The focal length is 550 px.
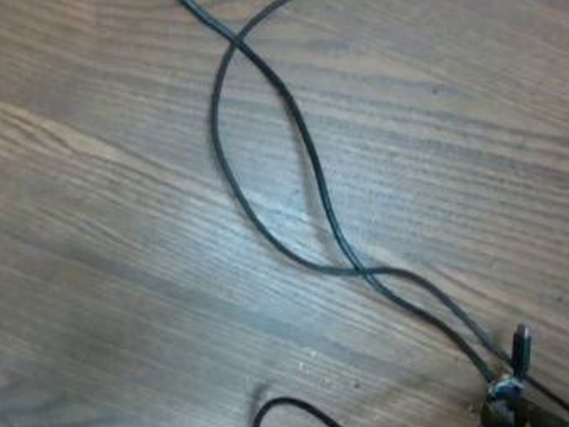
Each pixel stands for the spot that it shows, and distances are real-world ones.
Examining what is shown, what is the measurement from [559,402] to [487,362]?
0.194ft

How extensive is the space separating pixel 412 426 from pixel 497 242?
13.7 cm

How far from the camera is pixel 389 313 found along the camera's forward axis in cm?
37.5

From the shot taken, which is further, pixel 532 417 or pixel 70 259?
pixel 70 259

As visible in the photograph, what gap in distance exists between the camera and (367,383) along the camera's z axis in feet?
1.21

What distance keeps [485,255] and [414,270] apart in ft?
0.17

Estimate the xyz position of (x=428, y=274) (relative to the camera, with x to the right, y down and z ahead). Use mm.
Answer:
(95, 41, 383)

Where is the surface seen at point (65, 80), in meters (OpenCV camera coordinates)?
(-0.142, -0.086, 0.340)

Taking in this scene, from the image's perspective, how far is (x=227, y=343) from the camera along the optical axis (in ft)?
1.15

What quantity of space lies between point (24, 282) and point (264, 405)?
17.2 cm

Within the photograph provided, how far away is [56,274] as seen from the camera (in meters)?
0.33

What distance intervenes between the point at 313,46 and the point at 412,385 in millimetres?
237

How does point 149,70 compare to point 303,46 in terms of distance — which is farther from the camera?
point 303,46

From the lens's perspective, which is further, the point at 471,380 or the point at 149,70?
the point at 471,380

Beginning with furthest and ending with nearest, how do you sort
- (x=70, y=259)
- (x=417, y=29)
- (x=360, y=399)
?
(x=417, y=29)
(x=360, y=399)
(x=70, y=259)

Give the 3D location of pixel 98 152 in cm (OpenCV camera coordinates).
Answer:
(-12.0, -3.9, 34.2)

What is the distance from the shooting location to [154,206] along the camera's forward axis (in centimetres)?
34.7

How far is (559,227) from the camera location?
1.330 feet

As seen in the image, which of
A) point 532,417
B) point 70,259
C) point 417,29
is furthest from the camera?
point 417,29

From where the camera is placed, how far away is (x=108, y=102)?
345 mm

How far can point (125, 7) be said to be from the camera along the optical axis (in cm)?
35.2

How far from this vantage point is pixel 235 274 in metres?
0.35

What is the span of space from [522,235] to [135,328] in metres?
0.27
